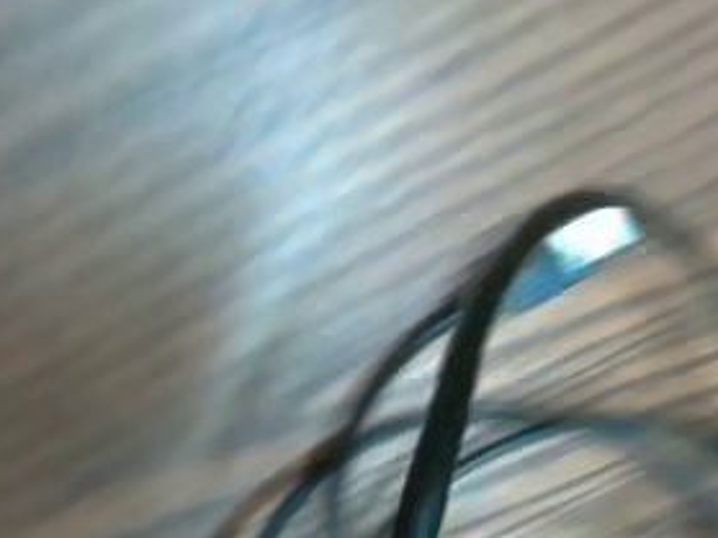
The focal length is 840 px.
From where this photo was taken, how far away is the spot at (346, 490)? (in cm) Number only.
20.8
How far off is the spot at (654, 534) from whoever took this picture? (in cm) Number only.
22.6
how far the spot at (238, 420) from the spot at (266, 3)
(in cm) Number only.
9.8
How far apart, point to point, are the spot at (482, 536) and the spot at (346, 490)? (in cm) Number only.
4.0
